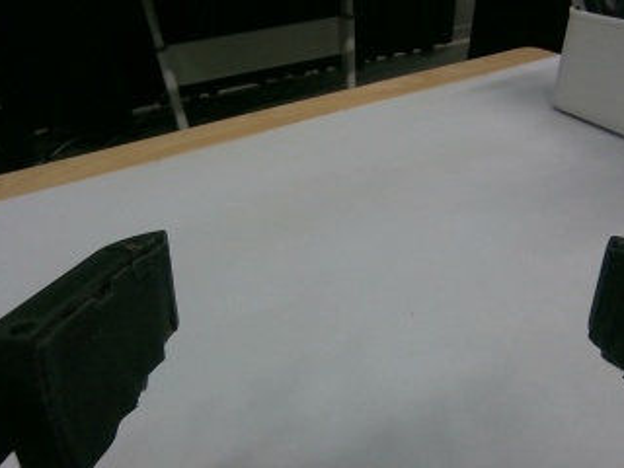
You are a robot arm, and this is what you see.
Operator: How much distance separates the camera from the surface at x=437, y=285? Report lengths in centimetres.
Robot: 25.0
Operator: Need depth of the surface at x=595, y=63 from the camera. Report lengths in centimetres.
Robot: 36.5
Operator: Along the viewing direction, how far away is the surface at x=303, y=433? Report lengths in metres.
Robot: 0.189
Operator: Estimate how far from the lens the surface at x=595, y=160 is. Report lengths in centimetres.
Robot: 34.5
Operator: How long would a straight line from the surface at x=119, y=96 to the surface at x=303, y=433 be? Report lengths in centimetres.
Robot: 164.3
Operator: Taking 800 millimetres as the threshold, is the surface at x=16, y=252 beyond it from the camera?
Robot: No
